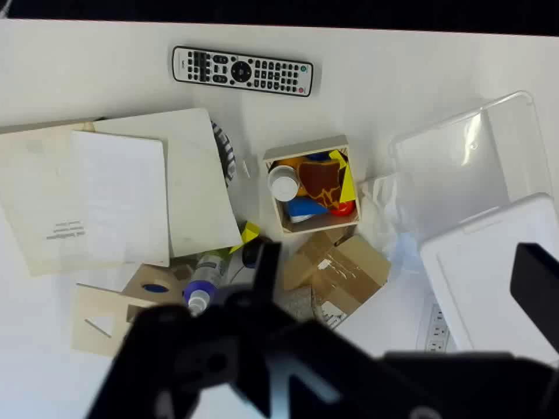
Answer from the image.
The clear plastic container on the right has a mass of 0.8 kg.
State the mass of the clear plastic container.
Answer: The clear plastic container has a mass of 0.8 kg.
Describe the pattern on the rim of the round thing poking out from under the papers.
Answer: Black and white stripes.
Which is closer: pixel x=312, y=378, pixel x=158, y=216?
Answer: pixel x=312, y=378
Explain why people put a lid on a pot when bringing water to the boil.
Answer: A lid traps heat and steam, so the water boils sooner and uses less energy.
I want to know how far the remote at x=242, y=72 is from pixel x=229, y=132. (Unit: mm)
Answer: 100
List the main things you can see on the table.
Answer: Remote, papers, filled wooden box, cardboard, bottle, clear plastic container, white lid, power strip.
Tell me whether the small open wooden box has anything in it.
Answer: Yes, it does.
What's the distance from my viewpoint to pixel x=135, y=88? (Unit: mm)
Answer: 676
